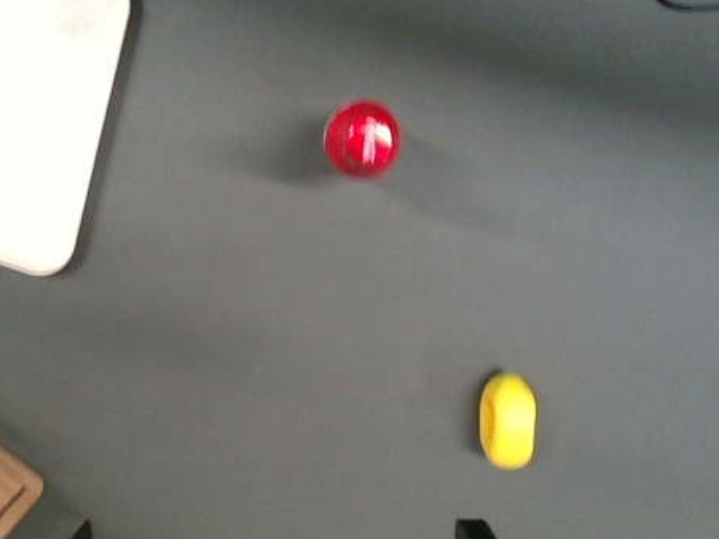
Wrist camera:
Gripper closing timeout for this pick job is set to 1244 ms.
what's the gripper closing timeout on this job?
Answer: The gripper closing timeout is 1244 ms.
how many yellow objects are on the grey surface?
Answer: just one
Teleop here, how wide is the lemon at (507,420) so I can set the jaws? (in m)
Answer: Roughly 0.049 m
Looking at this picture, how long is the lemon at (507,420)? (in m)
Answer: Roughly 0.085 m
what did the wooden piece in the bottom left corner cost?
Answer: can't tell from a photo
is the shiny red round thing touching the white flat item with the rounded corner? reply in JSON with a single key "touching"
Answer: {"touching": false}
